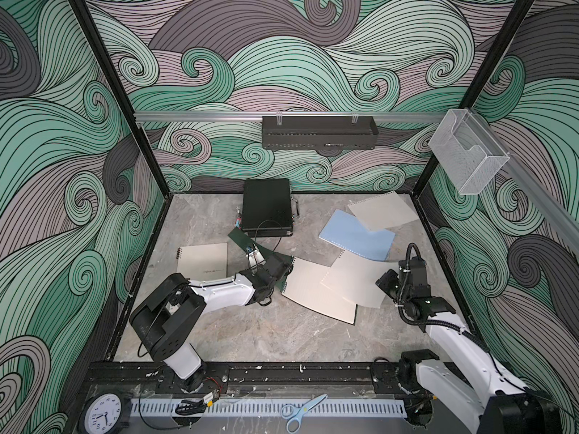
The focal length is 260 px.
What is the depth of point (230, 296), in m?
0.56
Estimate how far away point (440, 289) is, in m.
0.94
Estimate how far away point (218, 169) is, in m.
1.20
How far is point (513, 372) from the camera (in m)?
0.76
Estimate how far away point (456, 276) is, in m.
1.00
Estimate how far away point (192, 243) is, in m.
1.06
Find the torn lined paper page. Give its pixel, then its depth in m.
(380, 213), 1.168 m
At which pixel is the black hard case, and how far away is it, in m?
(266, 205), 1.135 m
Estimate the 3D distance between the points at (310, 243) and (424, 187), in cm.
62.1
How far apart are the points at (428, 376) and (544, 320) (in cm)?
36.7
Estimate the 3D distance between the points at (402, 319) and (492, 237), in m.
0.49
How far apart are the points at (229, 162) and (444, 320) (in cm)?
96.2
